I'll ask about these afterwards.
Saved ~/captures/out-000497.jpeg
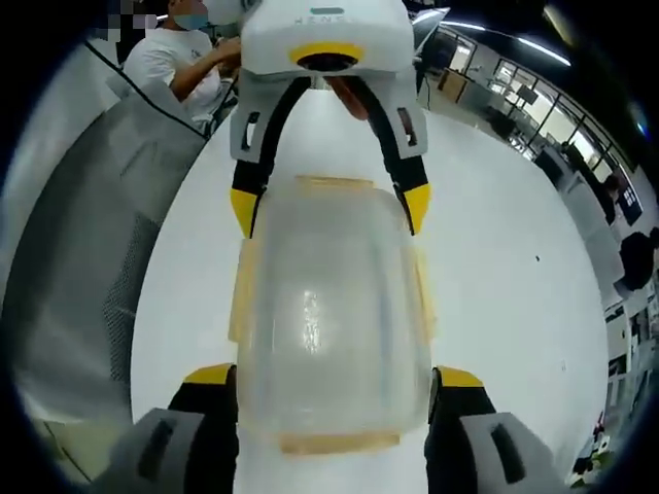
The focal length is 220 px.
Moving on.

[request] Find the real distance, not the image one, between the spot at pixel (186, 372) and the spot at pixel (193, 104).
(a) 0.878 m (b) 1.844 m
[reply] a
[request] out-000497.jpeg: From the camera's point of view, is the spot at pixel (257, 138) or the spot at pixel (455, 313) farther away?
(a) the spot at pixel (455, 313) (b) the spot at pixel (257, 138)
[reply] a
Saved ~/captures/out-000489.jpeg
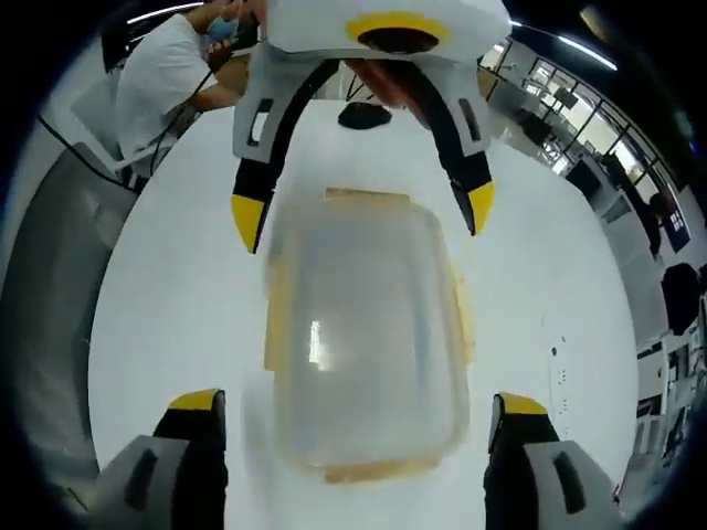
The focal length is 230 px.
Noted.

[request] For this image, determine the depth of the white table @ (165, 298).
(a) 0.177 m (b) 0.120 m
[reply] a
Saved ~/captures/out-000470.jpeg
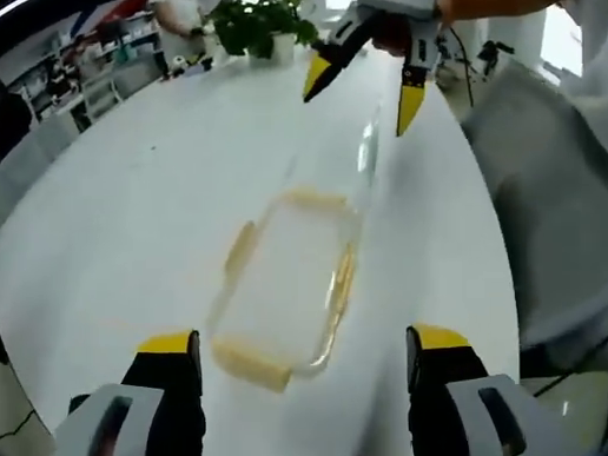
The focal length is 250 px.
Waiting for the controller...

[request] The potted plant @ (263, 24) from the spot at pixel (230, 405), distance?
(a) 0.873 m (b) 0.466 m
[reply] a
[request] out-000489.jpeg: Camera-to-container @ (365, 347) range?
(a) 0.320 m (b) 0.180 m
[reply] b
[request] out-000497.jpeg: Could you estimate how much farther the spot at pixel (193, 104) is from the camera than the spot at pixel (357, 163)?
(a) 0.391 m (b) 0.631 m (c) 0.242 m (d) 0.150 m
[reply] c
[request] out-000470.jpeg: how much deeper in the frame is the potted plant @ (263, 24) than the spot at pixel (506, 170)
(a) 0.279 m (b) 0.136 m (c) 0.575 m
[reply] a
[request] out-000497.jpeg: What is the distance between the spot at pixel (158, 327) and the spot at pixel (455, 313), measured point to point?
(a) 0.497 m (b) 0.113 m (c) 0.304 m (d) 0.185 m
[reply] c
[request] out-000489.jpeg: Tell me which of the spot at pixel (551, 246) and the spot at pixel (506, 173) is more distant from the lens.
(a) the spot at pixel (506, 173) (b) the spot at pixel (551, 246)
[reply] a
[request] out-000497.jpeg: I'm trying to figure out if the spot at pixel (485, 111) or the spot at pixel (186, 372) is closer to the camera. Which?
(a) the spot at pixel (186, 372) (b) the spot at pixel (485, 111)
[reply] a
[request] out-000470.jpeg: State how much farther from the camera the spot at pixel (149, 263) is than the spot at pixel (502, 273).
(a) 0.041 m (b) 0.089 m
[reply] a
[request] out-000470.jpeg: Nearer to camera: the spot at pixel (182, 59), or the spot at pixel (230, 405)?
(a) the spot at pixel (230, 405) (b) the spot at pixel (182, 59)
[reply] a
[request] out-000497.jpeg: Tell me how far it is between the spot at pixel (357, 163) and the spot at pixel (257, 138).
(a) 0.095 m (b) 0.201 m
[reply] b
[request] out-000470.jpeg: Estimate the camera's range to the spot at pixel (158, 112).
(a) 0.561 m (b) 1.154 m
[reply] a
